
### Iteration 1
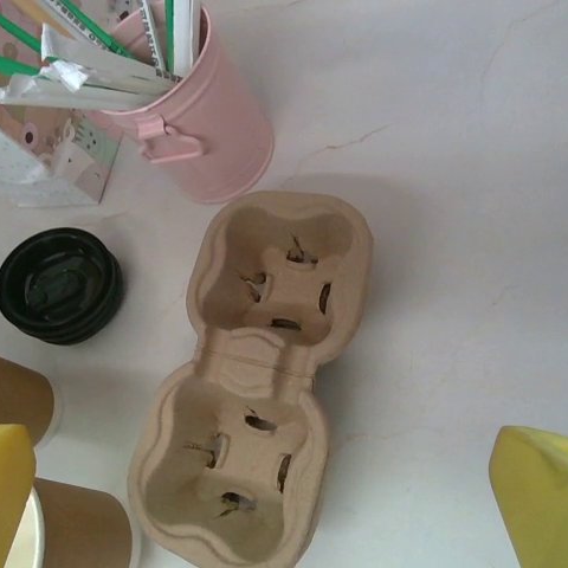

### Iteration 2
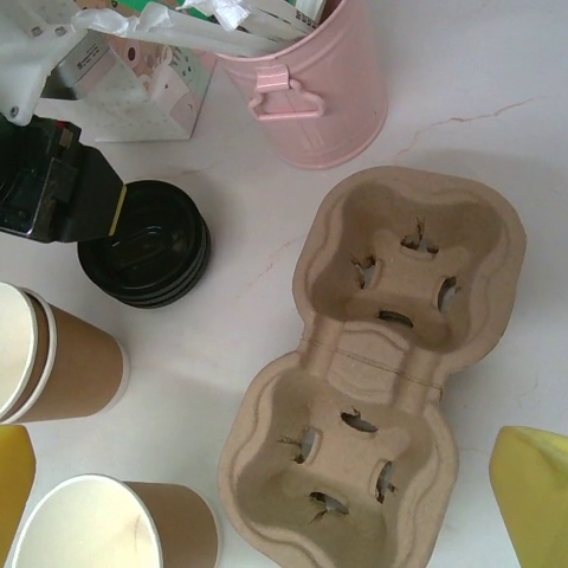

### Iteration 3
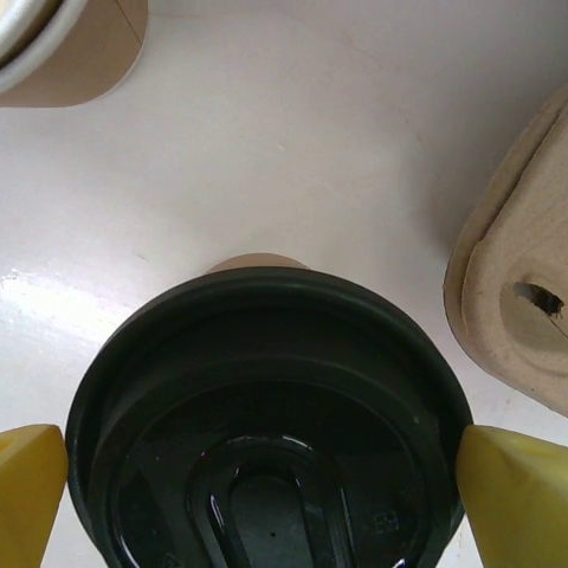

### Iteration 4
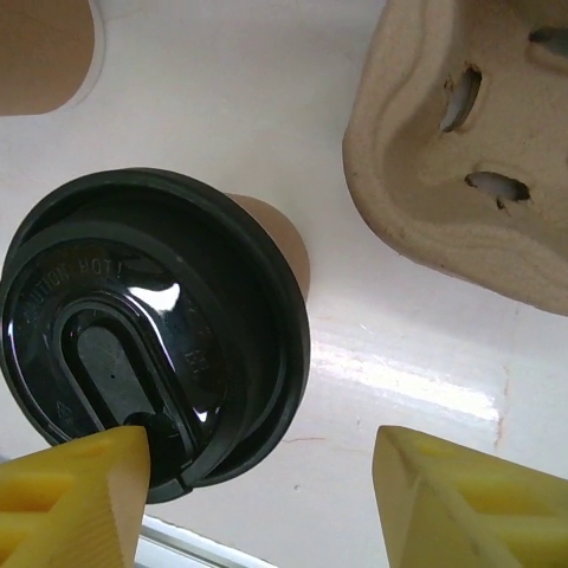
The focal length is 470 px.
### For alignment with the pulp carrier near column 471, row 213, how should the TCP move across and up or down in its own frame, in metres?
0.063 metres right and 0.029 metres up.

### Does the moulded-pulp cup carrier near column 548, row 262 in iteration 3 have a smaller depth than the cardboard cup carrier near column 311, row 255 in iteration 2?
Yes.

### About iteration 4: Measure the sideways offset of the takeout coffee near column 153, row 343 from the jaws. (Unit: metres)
0.025 metres left.

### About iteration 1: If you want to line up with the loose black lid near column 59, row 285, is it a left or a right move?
Left.

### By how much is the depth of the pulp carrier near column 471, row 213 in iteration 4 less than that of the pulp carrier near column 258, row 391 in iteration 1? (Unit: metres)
0.114 metres.

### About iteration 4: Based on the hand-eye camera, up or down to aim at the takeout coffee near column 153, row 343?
Up.

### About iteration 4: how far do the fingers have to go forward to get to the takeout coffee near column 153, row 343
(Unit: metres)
Approx. 0.021 metres.

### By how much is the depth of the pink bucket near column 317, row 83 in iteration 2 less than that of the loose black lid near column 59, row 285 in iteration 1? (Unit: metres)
0.119 metres.

